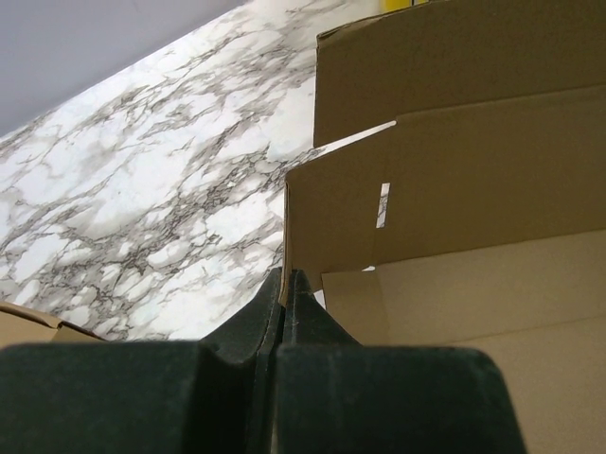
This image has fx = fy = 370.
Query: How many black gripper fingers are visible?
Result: There are two black gripper fingers.
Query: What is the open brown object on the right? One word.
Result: Box
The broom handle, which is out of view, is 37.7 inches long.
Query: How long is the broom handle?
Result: The broom handle is 37.7 inches long.
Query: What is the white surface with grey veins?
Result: A marble-patterned countertop
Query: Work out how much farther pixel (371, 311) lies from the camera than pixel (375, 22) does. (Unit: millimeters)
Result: around 106 millimetres
